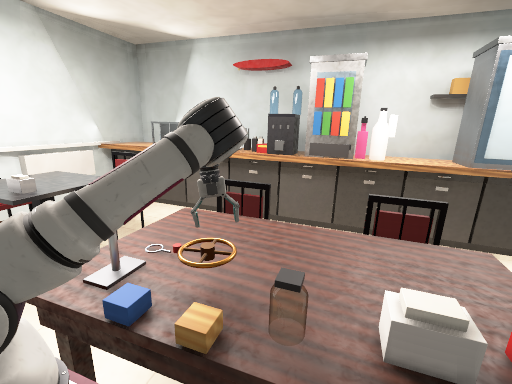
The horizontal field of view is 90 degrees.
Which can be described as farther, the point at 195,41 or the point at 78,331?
the point at 195,41

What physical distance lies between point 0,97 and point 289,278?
413.2 cm

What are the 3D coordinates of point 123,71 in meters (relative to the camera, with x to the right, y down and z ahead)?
(-2.366, -2.151, 4.579)

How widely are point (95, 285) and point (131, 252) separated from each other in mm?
243

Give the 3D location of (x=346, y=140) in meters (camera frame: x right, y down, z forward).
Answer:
(1.110, -0.632, 3.146)

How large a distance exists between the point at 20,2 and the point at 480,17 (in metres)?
5.562

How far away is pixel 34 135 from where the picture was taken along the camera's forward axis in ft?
11.149

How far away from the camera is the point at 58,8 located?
10.822ft

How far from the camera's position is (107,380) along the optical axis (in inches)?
53.19

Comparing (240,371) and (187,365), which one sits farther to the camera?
(187,365)

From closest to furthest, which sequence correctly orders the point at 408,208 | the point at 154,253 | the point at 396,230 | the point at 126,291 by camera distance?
1. the point at 126,291
2. the point at 154,253
3. the point at 396,230
4. the point at 408,208

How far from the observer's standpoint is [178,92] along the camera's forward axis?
4696 mm

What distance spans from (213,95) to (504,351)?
457.1 centimetres

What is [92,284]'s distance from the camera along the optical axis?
86.7 cm

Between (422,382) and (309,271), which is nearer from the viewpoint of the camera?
(422,382)

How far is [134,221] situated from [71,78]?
2.329 meters

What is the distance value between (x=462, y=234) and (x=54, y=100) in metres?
5.501

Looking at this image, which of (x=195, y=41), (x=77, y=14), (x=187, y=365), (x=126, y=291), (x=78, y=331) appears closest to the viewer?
(x=187, y=365)

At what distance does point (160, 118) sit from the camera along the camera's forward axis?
4955 mm

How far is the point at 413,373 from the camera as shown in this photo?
1.937 ft

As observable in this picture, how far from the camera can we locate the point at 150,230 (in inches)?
52.23

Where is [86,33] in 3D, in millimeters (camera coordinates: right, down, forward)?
(-2571, -2404, 3891)

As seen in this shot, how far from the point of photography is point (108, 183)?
0.335 m
